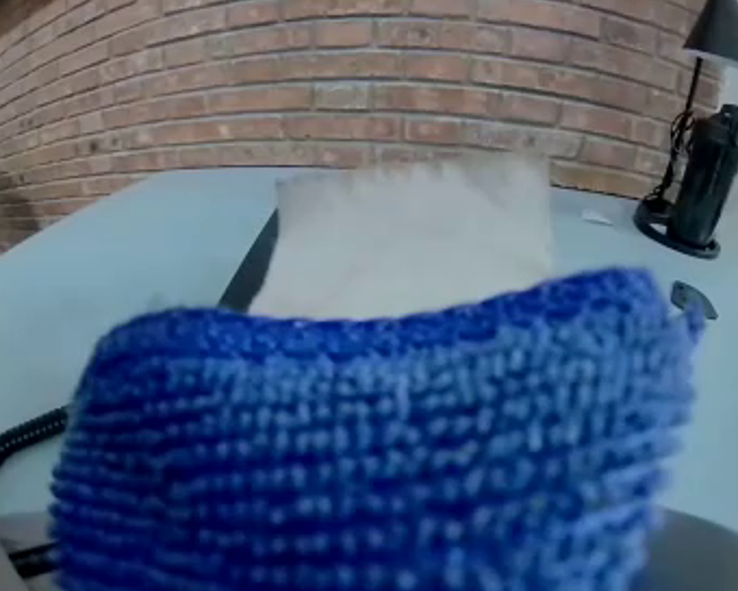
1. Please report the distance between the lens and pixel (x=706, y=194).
The z-distance from the camera to pixel (x=706, y=194) is 0.300m.
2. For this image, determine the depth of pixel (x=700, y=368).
Along the camera's viewing axis, pixel (x=700, y=368) is 0.177m out.
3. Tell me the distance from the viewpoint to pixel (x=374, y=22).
Pixel (x=374, y=22) has a depth from the camera of 0.489m.
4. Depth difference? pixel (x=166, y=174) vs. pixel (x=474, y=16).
The depth gap between pixel (x=474, y=16) and the farther pixel (x=166, y=174) is 0.244m.
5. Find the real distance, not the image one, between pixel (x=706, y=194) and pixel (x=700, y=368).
distance from pixel (x=706, y=194) to pixel (x=700, y=368) is roughly 0.311m
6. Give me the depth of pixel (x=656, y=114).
Relative to the camera, pixel (x=656, y=114) sits at a depth of 0.444m.
